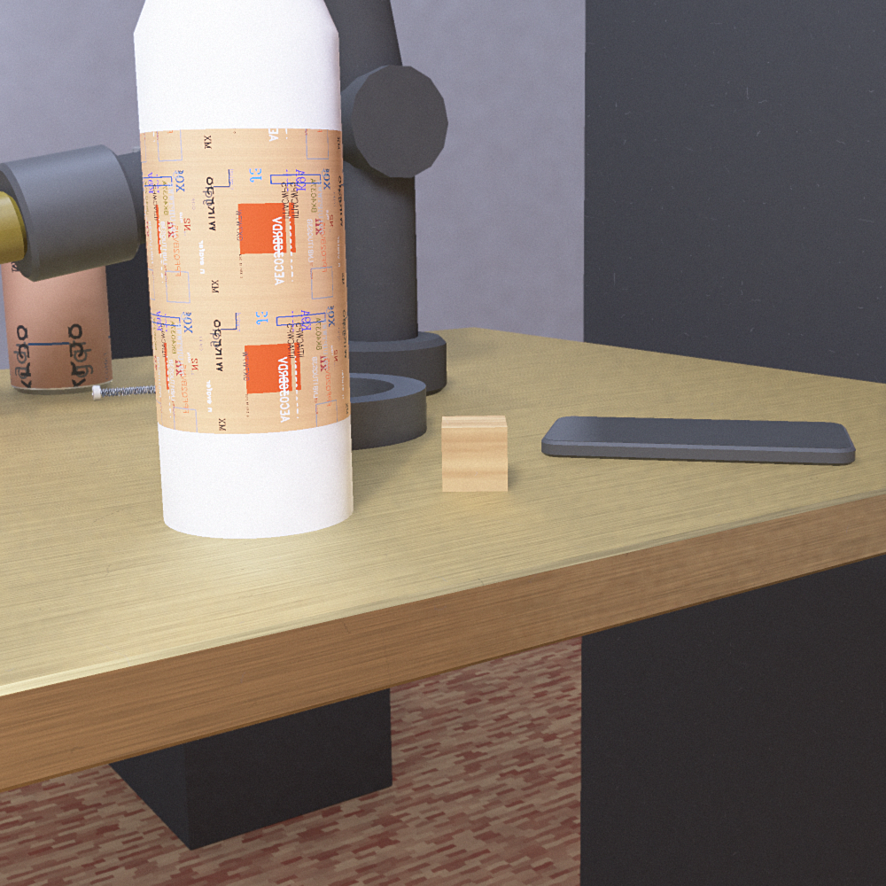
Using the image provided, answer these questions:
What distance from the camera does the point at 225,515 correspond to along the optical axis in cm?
47.4

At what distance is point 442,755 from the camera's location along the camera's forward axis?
2383 mm

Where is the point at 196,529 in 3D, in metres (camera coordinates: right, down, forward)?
(-0.094, 0.033, 0.480)

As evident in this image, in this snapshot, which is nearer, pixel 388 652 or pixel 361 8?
pixel 388 652

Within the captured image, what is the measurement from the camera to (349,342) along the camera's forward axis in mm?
786

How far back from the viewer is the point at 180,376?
1.541ft

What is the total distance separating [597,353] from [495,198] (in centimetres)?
313.7

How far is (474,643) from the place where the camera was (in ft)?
1.384

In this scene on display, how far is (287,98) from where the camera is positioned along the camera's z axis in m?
0.450

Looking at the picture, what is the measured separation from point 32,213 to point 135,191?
60 mm

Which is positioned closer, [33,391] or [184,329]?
[184,329]

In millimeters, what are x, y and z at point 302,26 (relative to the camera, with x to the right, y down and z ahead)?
(-50, -149, 450)

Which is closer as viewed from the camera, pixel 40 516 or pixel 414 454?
pixel 40 516

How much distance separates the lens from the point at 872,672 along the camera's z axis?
40.56 inches

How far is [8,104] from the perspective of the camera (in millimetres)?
3443

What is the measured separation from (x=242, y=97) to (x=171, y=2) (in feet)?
0.139

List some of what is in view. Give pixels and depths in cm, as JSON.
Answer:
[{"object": "block", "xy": [474, 454], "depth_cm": 53.9}, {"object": "phone", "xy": [700, 440], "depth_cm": 60.1}]

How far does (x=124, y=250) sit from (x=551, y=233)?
11.576 feet
